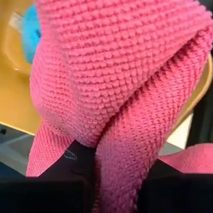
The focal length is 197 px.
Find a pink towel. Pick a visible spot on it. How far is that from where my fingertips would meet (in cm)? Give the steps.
Where the fingertips would meet: pixel (103, 137), depth: about 10.9 cm
Pink towel: pixel (121, 74), depth: about 6.5 cm
Ahead = object depth - fingertip depth = 6.5 - 10.9 = -4.4 cm
Right of the fingertips: about 0.2 cm
Down from the fingertips: about -2.8 cm
Distance = sqrt(ahead^2 + right^2 + down^2) = sqrt((-4.4)^2 + 0.2^2 + (-2.8)^2) = 5.2 cm
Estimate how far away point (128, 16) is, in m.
0.060
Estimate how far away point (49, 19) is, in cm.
6.5
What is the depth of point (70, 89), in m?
0.078
